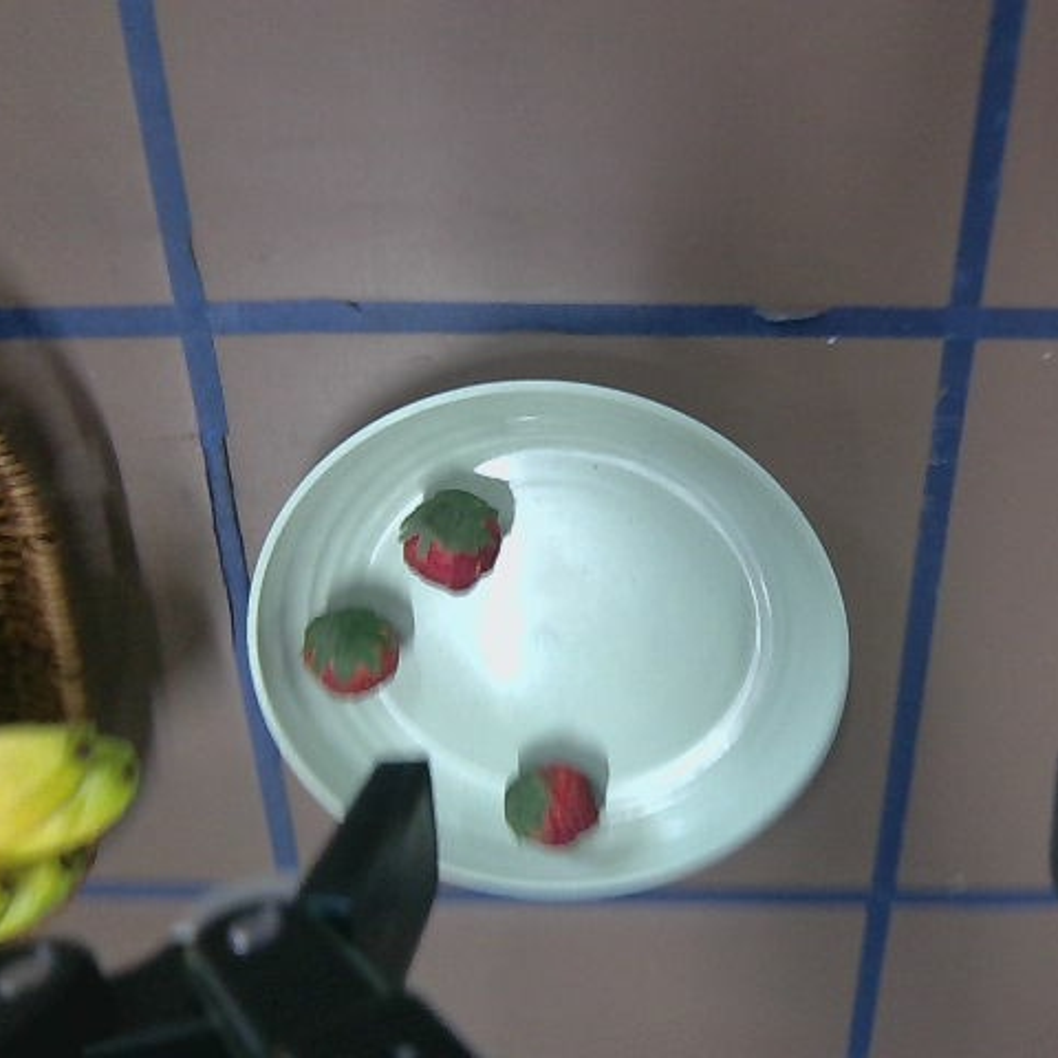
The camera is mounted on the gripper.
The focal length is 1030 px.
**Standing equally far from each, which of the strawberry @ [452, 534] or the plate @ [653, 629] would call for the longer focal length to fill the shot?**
The strawberry

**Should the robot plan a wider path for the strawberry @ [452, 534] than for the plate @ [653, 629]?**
No

